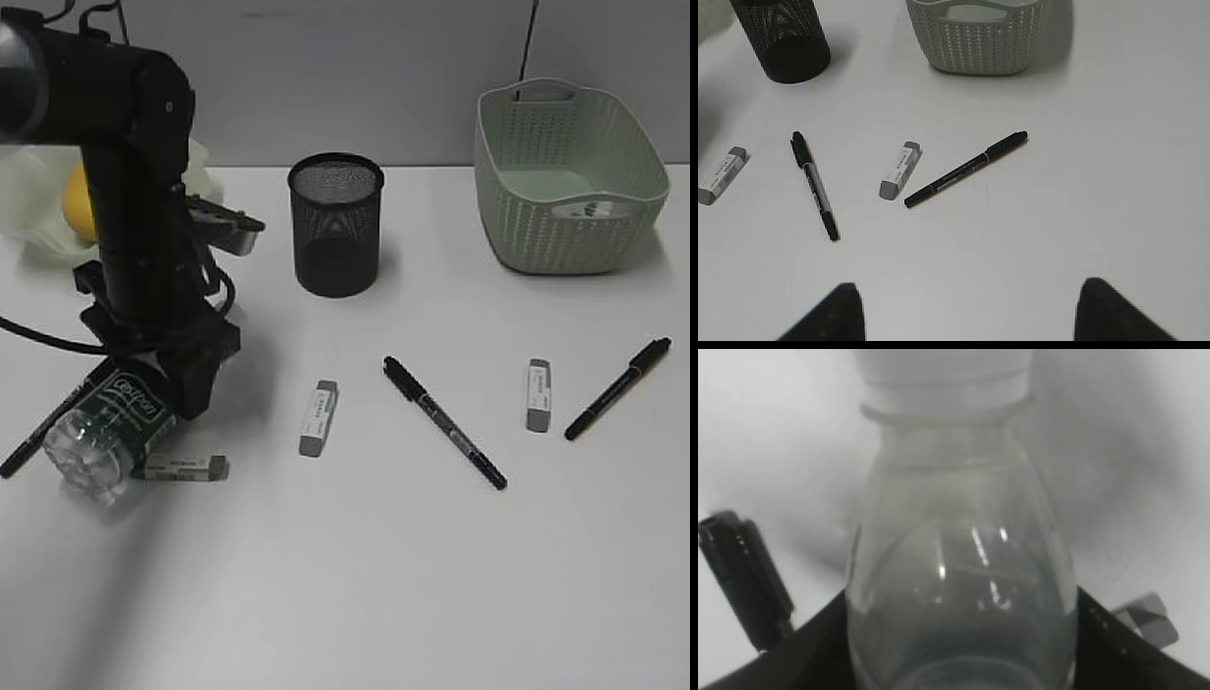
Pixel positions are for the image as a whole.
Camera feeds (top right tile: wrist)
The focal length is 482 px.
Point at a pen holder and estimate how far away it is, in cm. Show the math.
Pixel: (780, 34)
Endpoints: (752, 46), (820, 22)
Size in the image = √((820 − 752)² + (46 − 22)²) = 72 px
True size ≈ 7.5 cm
Distance = focal length × true size / size in the image = 482 × 7.5 / 72 = 50.2 cm
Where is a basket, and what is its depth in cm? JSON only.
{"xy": [980, 34], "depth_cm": 47.1}
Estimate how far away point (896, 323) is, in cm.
36.7
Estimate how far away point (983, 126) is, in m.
0.484
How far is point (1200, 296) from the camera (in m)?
0.366
